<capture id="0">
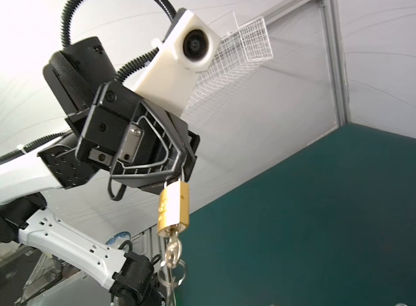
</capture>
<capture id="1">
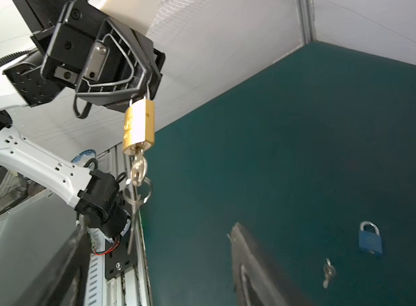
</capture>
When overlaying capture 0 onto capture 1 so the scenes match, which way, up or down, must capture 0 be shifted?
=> Up
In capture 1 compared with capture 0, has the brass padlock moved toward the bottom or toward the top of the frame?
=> Toward the top
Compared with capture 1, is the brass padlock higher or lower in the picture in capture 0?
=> Lower
